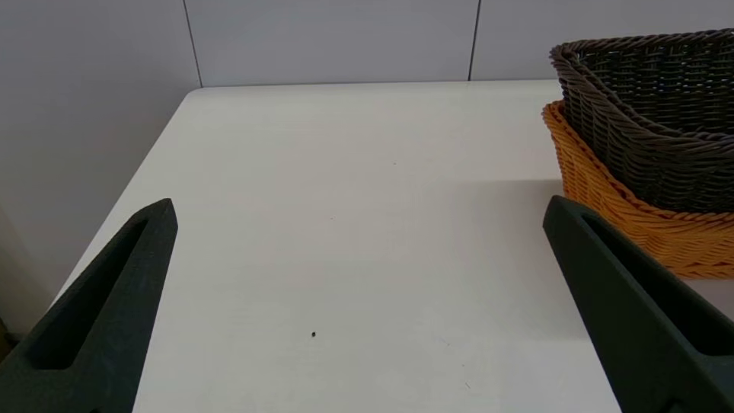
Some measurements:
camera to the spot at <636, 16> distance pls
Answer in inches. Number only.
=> 28
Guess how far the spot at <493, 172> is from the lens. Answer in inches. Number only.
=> 21
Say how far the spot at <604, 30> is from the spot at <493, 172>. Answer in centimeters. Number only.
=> 33
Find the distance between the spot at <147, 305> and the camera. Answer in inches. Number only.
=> 4
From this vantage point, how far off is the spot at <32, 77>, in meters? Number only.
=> 0.74
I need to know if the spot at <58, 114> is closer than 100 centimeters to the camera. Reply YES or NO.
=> YES
